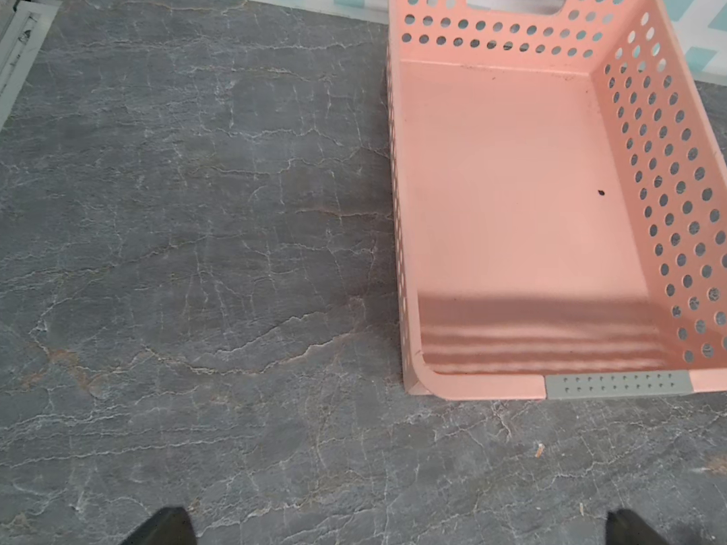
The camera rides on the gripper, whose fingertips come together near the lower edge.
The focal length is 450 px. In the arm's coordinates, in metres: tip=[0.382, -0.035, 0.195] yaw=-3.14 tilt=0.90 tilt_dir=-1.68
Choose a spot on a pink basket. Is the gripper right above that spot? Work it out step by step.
Pink basket: at (582, 280)
Where the gripper would land: (346, 514)
Offset right in the image ≈ 0.169 m
Offset up in the image ≈ 0.146 m
Image right, in the arm's axes = (cos(yaw), sin(yaw)) = (cos(-3.14), sin(-3.14)) = (-1.000, -0.002)
Image up, in the arm's axes = (-sin(yaw), cos(yaw)) = (0.002, -1.000)
Move = offset right × image right + offset up × image up = 0.169 × (-1.000, -0.002) + 0.146 × (0.002, -1.000) = (-0.169, -0.146) m
Goal = tip + move = (0.382, -0.035) + (-0.169, -0.146) = (0.213, -0.181) m
Length of the move = √((-0.169)² + (-0.146)²) = 0.223 m
Lined up (within 0.02 m)? 0.223 ≥ 0.02, so no
